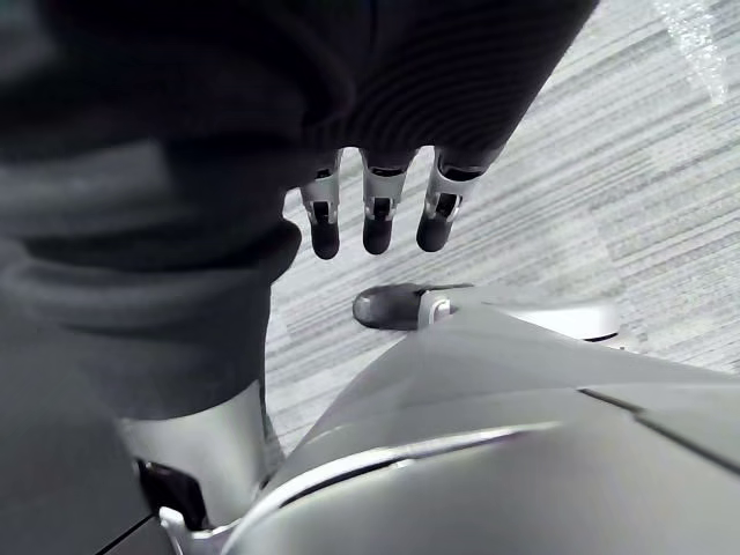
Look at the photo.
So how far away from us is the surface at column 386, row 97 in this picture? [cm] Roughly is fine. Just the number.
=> 6
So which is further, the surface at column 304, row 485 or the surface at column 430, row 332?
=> surface at column 430, row 332
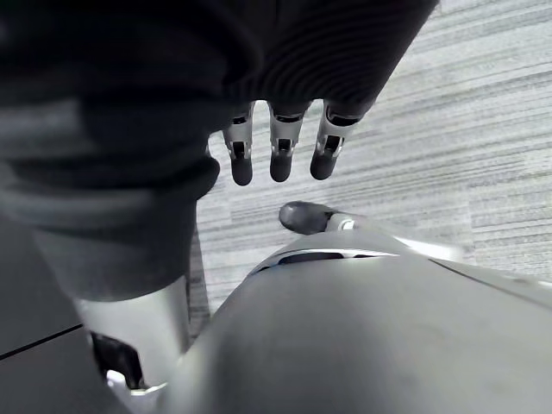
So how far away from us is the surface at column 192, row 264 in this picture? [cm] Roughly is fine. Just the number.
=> 62
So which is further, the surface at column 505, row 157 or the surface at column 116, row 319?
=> surface at column 505, row 157
